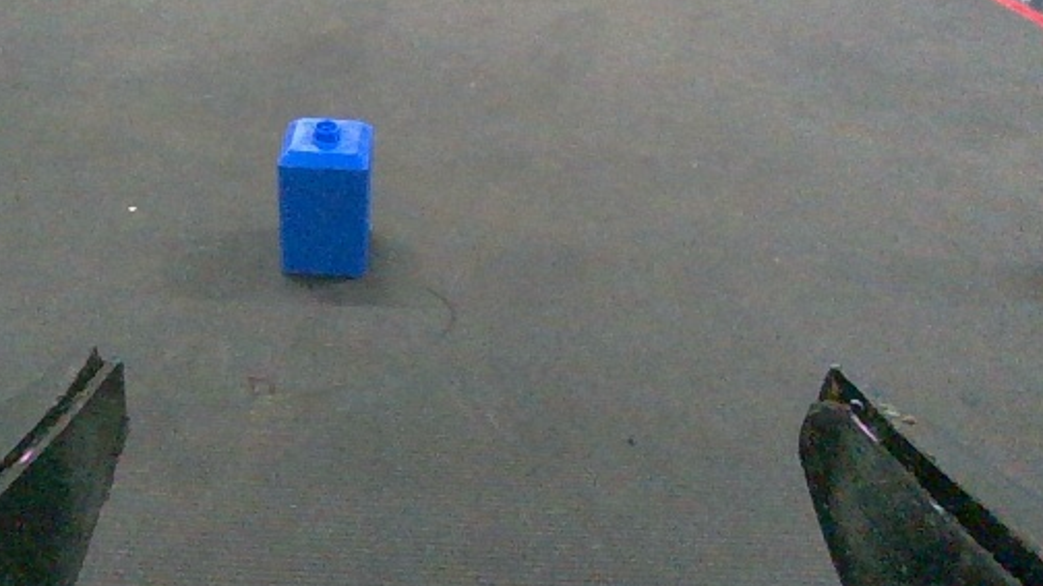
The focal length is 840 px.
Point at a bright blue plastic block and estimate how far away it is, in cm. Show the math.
Position in the image: (328, 150)
Edges: (321, 274), (326, 121)
Size in the image = √((326 − 321)² + (274 − 121)²) = 153 px
Physical size ≈ 8.0 cm
Distance = focal length × physical size ÷ size in the image = 840 × 8.0 ÷ 153 = 43.9 cm
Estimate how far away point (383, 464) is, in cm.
33.8
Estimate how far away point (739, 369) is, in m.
0.39
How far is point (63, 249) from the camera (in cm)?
45.0
